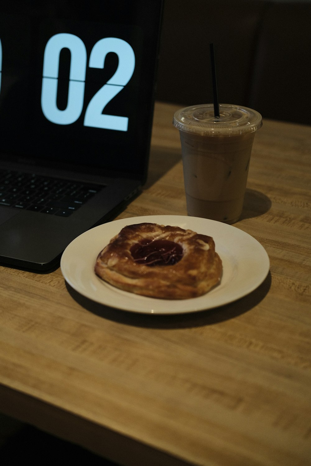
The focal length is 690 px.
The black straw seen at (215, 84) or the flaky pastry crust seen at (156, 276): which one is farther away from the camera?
The black straw
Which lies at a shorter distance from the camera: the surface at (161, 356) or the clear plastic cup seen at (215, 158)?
The surface at (161, 356)
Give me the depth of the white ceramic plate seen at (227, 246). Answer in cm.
About 68.4 centimeters
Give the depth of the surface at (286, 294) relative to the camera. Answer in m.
About 0.646 meters
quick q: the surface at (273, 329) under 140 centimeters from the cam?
Yes
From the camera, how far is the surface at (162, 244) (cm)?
About 66.4 centimeters
